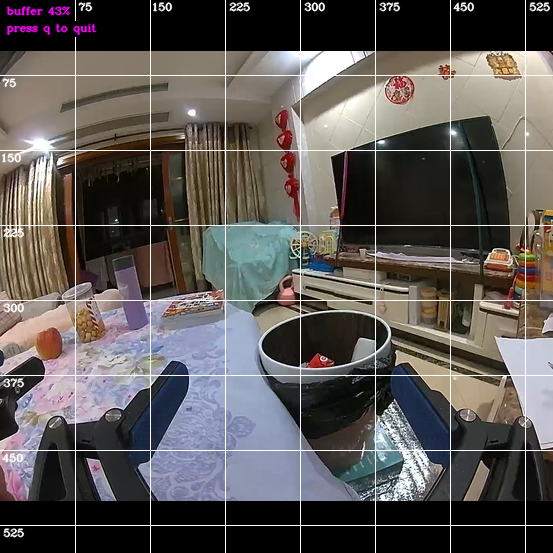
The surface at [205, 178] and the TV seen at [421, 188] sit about 2.35 meters from each other.
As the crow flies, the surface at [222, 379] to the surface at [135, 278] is 0.42 meters.
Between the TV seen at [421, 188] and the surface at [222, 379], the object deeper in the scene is the TV seen at [421, 188].
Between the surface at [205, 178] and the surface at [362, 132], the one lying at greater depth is the surface at [205, 178].
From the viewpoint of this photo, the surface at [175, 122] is 2.30 meters away.
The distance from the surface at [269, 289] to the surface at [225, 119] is 2.23 meters.
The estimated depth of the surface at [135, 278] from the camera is 0.57 meters.
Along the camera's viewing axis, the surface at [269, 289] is 2.09 meters out.
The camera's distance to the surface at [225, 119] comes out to 2.57 meters.
